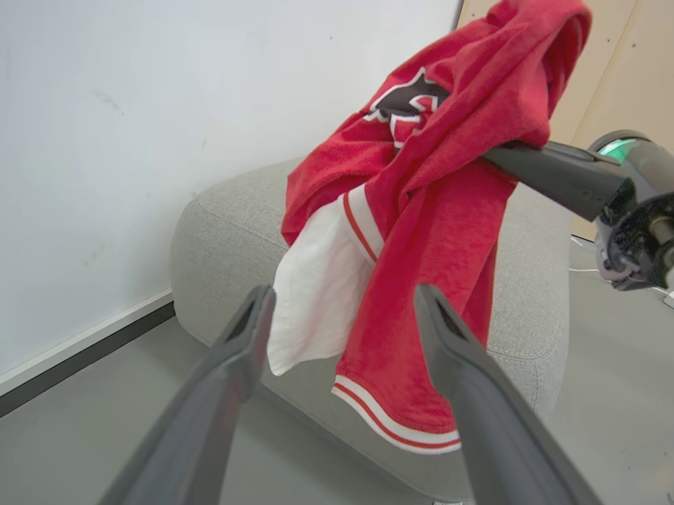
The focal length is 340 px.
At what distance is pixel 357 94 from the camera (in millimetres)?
1030

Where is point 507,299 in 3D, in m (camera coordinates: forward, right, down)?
(0.388, 0.196, 0.054)

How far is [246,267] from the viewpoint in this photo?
1.466ft

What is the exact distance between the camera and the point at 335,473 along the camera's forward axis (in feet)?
1.69

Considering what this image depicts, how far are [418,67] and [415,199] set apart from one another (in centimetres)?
7.7

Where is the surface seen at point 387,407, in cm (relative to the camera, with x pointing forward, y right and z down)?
(19.8, 3.0, 9.2)

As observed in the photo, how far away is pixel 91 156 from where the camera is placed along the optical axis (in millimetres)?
486

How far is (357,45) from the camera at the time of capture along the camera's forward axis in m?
0.94

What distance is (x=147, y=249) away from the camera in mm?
630

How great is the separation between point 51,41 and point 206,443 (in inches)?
21.46

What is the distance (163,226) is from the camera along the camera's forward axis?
0.64m

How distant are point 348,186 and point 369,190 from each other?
0.063ft

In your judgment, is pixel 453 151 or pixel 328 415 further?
pixel 328 415

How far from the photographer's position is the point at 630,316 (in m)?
0.99

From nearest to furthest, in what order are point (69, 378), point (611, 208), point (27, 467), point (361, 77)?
point (611, 208) → point (27, 467) → point (69, 378) → point (361, 77)

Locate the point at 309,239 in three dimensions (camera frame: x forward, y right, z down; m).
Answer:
(0.212, -0.017, -0.008)

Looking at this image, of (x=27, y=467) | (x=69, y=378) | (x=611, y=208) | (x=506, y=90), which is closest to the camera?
(x=506, y=90)

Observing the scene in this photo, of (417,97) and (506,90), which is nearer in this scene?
(506,90)

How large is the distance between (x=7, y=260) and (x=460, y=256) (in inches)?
22.43

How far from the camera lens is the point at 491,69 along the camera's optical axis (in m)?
0.15

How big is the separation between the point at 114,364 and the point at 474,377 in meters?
0.72

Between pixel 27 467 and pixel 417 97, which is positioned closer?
pixel 417 97

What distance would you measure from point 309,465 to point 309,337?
1.286ft
